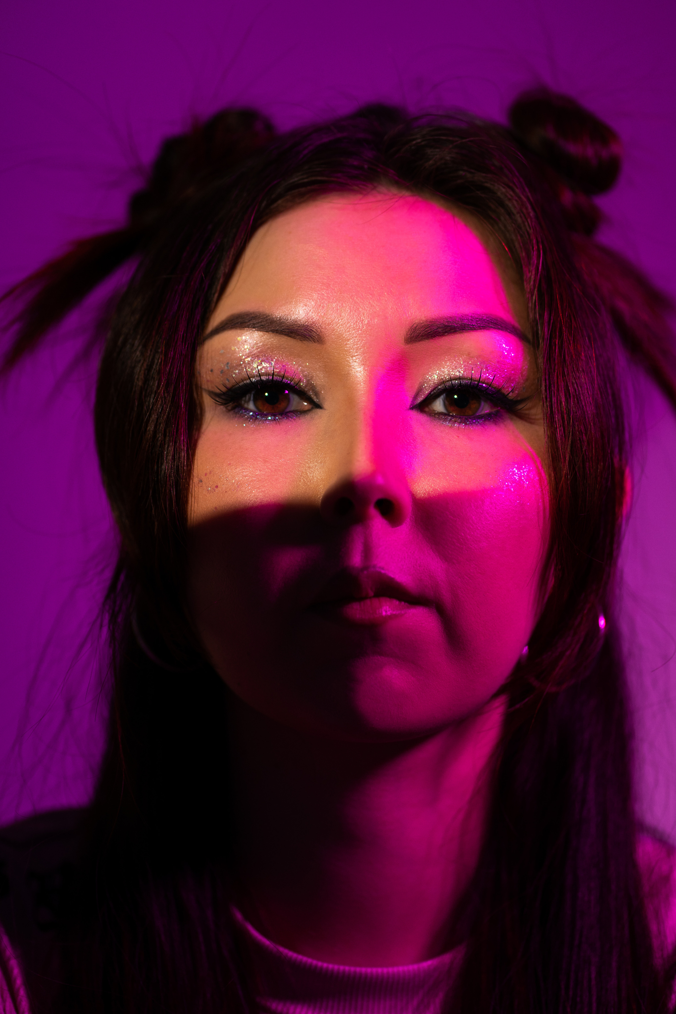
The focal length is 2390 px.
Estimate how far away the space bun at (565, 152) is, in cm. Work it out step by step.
Edge pixels: (517, 97), (598, 227)
Physical span ≈ 5.5 cm
Span in pixels = √((598 − 517)² + (227 − 97)²) = 153 px
Distance from the camera = focal length × physical span ÷ span in pixels = 2390 × 5.5 ÷ 153 = 85.9 cm
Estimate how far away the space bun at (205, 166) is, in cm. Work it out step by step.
Edge pixels: (128, 222), (272, 123)
Physical span ≈ 6.3 cm
Span in pixels = √((272 − 128)² + (222 − 123)²) = 175 px
Distance from the camera = focal length × physical span ÷ span in pixels = 2390 × 6.3 ÷ 175 = 86.0 cm
